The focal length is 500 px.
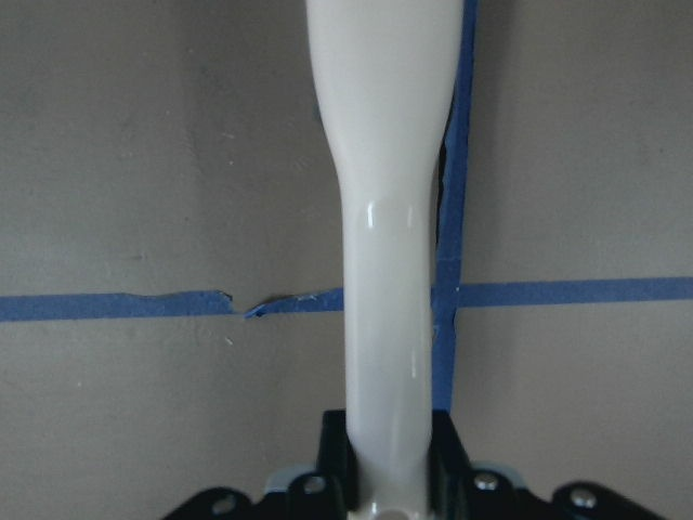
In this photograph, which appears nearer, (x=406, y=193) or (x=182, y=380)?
(x=406, y=193)

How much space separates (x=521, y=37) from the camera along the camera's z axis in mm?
171

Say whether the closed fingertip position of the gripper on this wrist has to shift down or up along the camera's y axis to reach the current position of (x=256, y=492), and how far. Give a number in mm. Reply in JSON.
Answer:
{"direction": "down", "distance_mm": 42}

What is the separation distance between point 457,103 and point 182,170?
99mm

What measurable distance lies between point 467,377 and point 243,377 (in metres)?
0.092

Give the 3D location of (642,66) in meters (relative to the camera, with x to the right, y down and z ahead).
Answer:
(0.103, -0.068, 0.177)

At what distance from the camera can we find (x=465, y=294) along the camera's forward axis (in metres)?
0.197

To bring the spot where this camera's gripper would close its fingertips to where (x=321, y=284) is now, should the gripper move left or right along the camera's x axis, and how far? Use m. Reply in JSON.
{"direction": "left", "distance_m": 0.023}

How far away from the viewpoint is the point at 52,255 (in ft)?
0.592

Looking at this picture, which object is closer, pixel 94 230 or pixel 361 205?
pixel 361 205

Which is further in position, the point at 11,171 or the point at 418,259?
the point at 11,171

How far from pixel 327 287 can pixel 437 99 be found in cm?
8.9

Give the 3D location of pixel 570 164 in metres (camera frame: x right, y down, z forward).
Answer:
(0.080, -0.034, 0.185)

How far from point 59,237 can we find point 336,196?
100mm

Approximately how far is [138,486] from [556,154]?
0.708ft

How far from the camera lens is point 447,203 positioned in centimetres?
18.6

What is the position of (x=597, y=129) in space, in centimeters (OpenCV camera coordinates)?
(8.9, -4.6, 18.3)

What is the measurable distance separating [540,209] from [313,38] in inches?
4.31

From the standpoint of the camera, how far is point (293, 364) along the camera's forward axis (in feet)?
0.659

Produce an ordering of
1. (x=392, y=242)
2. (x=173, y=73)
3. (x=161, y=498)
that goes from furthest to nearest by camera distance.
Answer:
(x=161, y=498) > (x=173, y=73) > (x=392, y=242)

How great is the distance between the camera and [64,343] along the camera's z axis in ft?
0.626

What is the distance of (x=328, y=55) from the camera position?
0.124 metres

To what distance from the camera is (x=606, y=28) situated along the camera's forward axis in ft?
0.565

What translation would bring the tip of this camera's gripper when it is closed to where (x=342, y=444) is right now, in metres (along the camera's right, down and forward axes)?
(-0.014, -0.010, -0.025)

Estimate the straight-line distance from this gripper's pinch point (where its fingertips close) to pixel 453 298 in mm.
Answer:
64

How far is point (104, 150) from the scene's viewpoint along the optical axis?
172 mm

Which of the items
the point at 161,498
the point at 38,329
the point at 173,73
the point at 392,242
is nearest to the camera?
the point at 392,242
